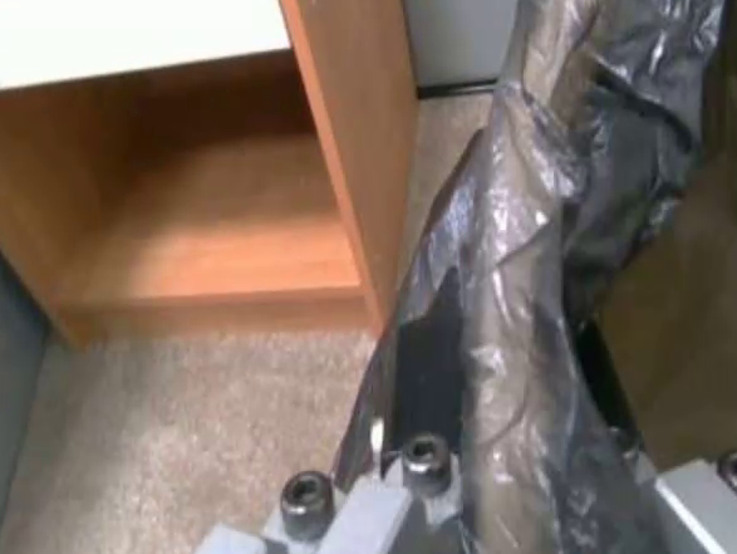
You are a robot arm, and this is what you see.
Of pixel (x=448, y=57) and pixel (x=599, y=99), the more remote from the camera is pixel (x=448, y=57).
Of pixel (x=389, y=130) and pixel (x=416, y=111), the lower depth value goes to pixel (x=389, y=130).
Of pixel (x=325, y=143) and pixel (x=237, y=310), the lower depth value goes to pixel (x=325, y=143).
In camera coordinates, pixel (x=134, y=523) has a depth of 656 mm.
